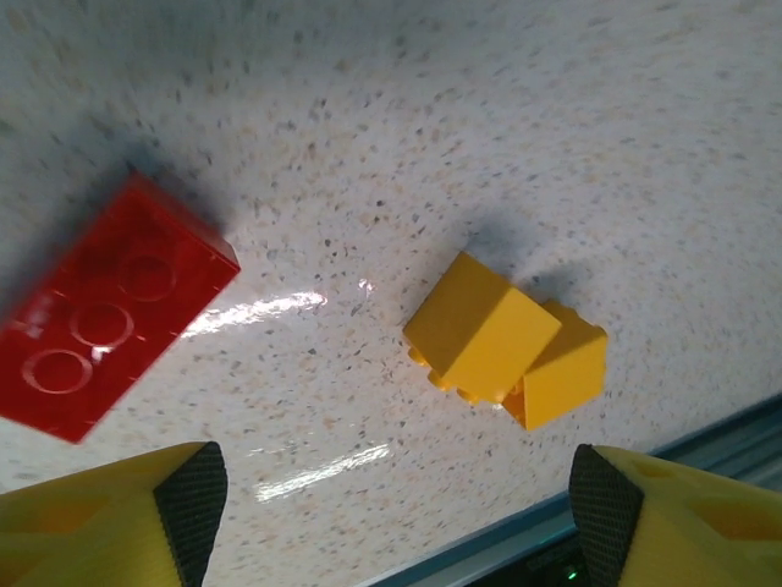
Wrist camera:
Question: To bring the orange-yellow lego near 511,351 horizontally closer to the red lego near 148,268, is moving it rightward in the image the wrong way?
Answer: Yes.

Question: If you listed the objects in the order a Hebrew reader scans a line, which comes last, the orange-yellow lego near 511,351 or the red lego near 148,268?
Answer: The red lego.

